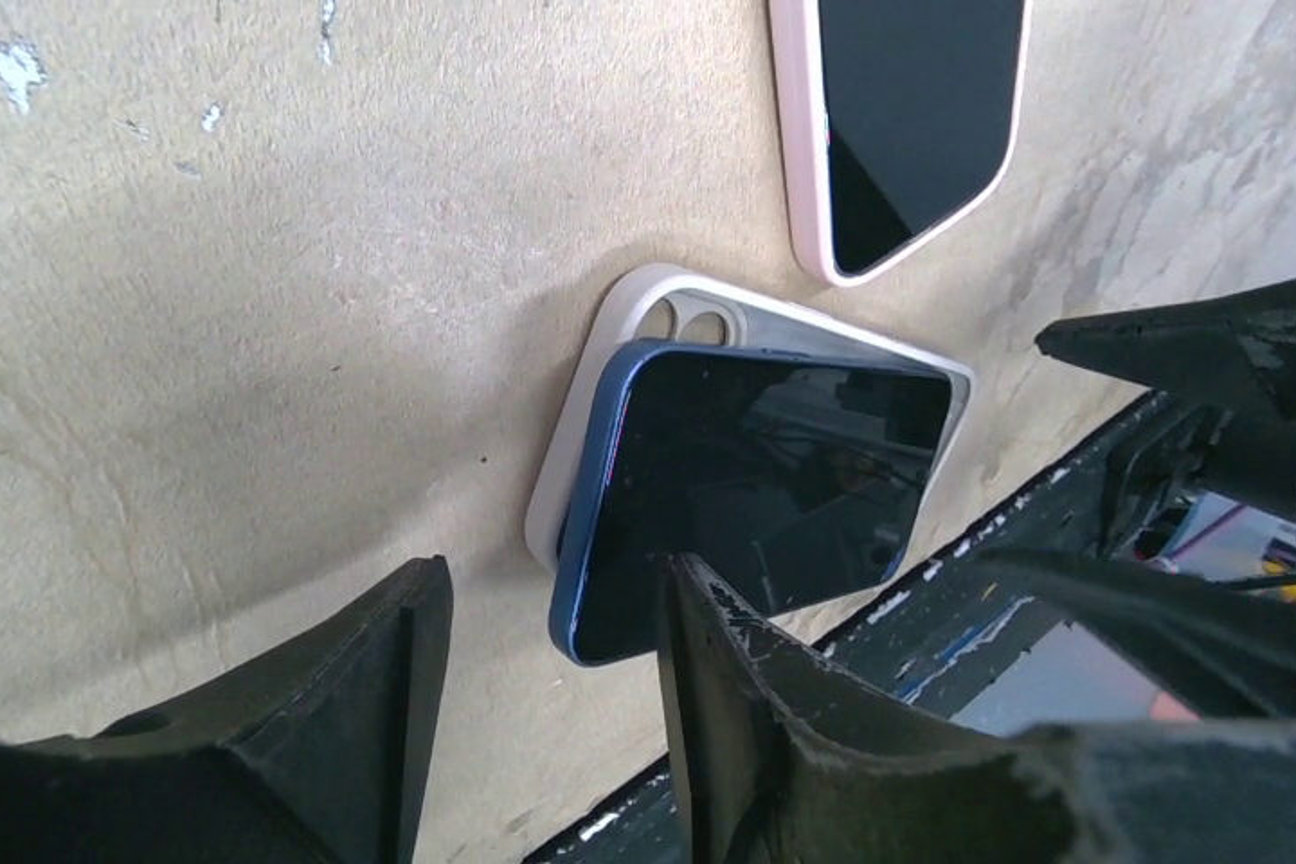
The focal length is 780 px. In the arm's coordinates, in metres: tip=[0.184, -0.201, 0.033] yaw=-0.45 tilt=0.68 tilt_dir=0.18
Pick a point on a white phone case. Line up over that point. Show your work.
White phone case: at (767, 323)
Going straight down, the gripper lands at: (490, 506)
Error right in the image ~ 0.078 m
Error up in the image ~ 0.029 m
Image right, in the arm's axes = (cos(yaw), sin(yaw)) = (cos(-0.45), sin(-0.45)) = (0.900, -0.435)
Image up, in the arm's axes = (-sin(yaw), cos(yaw)) = (0.435, 0.900)
Move = error right * image right + error up * image up = 0.078 * (0.900, -0.435) + 0.029 * (0.435, 0.900) = (0.083, -0.008) m
Target = tip + move = (0.184, -0.201) + (0.083, -0.008) = (0.267, -0.209) m
Distance to move = sqrt(0.083**2 + (-0.008)**2) = 0.083 m
Lined up already (within 0.02 m)? 0.083 >= 0.02, so no
